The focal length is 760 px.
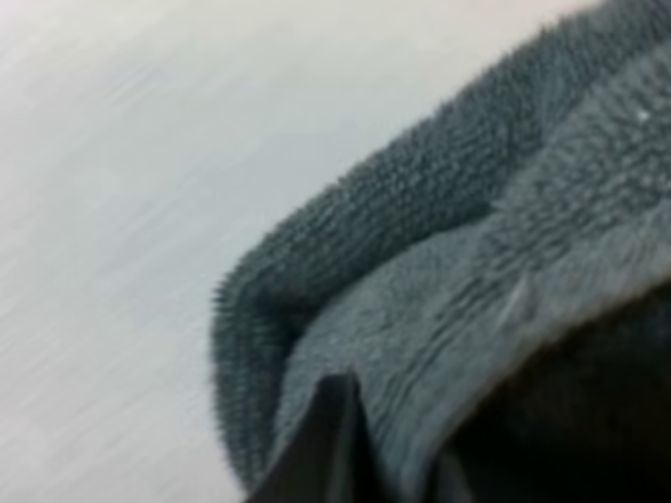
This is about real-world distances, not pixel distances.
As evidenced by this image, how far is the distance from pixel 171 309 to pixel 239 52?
16.1 cm

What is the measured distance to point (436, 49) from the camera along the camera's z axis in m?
0.418

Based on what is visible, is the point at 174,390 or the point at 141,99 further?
the point at 141,99

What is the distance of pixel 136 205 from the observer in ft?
1.231

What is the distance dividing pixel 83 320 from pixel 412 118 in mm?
187

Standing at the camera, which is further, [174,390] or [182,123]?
[182,123]

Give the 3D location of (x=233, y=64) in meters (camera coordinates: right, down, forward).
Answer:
(-0.056, -0.102, 0.422)

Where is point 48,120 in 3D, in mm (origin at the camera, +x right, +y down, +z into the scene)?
(-151, -69, 409)

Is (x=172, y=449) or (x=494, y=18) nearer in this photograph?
(x=172, y=449)

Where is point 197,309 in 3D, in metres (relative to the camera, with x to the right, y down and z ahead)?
(-0.061, 0.026, 0.342)

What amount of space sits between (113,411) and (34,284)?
0.255 ft

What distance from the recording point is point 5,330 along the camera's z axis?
0.344m

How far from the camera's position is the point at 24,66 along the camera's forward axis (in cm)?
43.2

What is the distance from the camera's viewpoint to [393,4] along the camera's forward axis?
1.438 feet

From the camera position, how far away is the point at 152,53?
16.96 inches

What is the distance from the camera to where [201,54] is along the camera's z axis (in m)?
0.428

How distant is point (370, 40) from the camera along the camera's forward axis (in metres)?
0.425

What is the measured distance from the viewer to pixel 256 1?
448 mm

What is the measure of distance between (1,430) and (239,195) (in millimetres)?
147

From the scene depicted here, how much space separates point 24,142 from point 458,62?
0.756 feet

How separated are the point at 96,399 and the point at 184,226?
9.0cm
